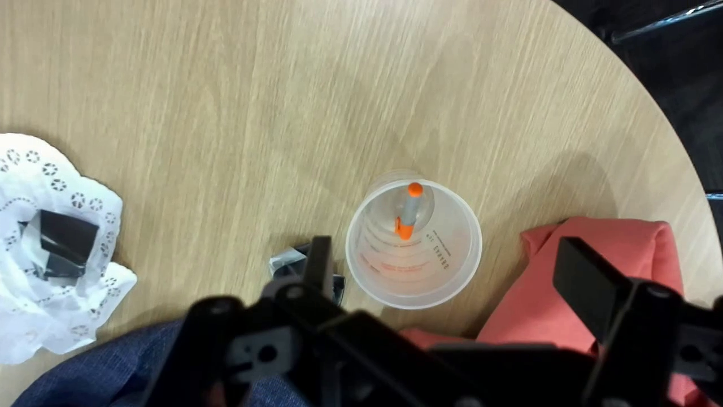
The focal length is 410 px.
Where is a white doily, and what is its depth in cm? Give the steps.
Position in the image: (53, 315)
Edge pixels: (68, 160), (68, 351)
Apparent size = 351 − 160 = 191 px
True size ≈ 17.5 cm
Distance = focal length × true size / apparent size = 410 × 17.5 / 191 = 37.6 cm
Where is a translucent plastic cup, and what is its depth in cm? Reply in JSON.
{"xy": [413, 273], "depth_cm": 32.3}
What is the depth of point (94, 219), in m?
0.381
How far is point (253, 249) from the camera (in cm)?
39.0
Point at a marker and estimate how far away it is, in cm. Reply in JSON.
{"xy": [405, 221], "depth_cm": 33.5}
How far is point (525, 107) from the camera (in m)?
0.364
